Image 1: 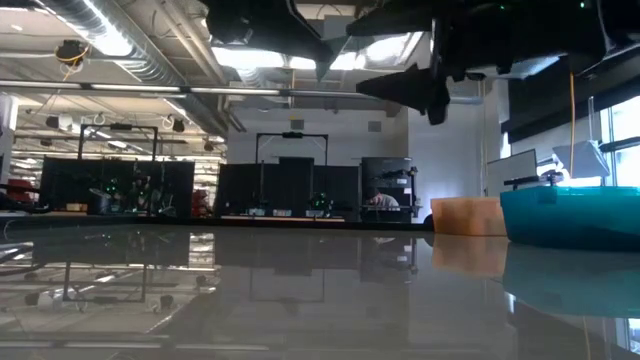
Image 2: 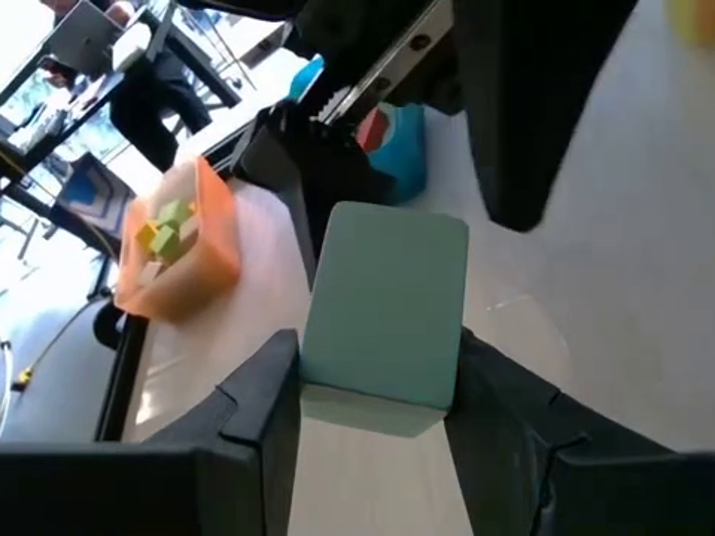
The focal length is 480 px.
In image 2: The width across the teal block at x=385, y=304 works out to twenty-eight millimetres.
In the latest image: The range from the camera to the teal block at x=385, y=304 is ninety-two millimetres.
